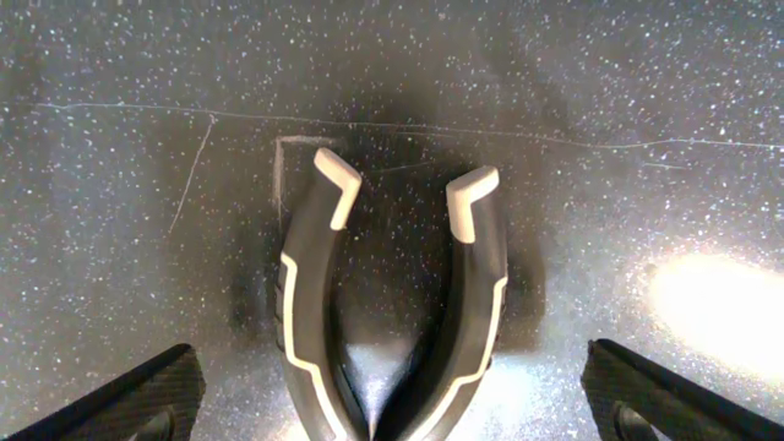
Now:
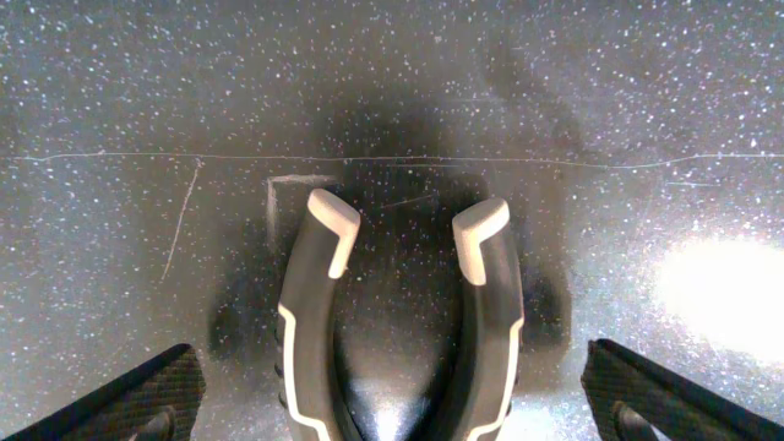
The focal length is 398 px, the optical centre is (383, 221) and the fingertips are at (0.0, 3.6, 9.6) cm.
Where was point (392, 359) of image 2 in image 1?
[383, 316]
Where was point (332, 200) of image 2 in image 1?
[337, 158]
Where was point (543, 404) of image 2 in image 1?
[521, 366]
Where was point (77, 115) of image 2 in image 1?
[100, 67]
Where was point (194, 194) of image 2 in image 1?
[206, 148]
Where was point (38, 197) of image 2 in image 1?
[57, 143]
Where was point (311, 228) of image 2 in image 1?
[317, 181]
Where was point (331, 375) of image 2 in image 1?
[326, 325]
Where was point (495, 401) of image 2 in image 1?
[478, 350]
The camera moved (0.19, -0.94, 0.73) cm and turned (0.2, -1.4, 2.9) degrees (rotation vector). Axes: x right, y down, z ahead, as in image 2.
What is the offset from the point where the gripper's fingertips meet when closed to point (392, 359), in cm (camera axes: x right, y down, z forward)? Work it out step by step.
Same point in image 1: (383, 316)
Lens distortion: small
Without the rotation = (383, 316) rotated by (-0.2, 1.4, -2.9) degrees = (398, 317)
Parallax in y = 317 - 359 = -42 px
Pixels from centre = 317 - 221 = 96 px
Depth = (focal length * move down - pixels from centre * move ahead) / parallax = (398 * (-0.94) - 96 * 0.73) / (-42) = (-374.12 - 70.08) / (-42) = -444.2 / (-42) = 10.6 cm
Right of the camera = (x - centre x) * depth / focal length = (392 - 383) * 10.6 / 398 = 0.2 cm
Down from the camera = (y - centre y) * depth / focal length = (359 - 221) * 10.6 / 398 = 3.7 cm
Offset = (right, down, depth) - fingertips = (0.2, 3.7, 10.6) - (0.0, 3.6, 9.6) = (0.2, 0.1, 1.0) cm
Would closing now pinch that exact spot? maybe
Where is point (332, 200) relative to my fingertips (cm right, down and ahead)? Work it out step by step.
Same point in image 1: (337, 158)
Lens distortion: small
Without the rotation = (337, 158) rotated by (-0.2, 1.4, -2.9) degrees = (344, 162)
Parallax in y = 162 - 200 = -38 px
Pixels from centre = 162 - 221 = -59 px
Depth = (focal length * move down - pixels from centre * move ahead) / parallax = (398 * (-0.94) - (-59) * 0.73) / (-38) = (-374.12 - (-43.07)) / (-38) = -331.05 / (-38) = 8.7 cm
Right of the camera = (x - centre x) * depth / focal length = (332 - 383) * 8.7 / 398 = -1.1 cm
Down from the camera = (y - centre y) * depth / focal length = (200 - 221) * 8.7 / 398 = -0.5 cm
Offset = (right, down, depth) - fingertips = (-1.1, -0.5, 8.7) - (0.0, 3.6, 9.6) = (-1.1, -4.1, -0.9) cm
Would closing now pinch that exact spot? no
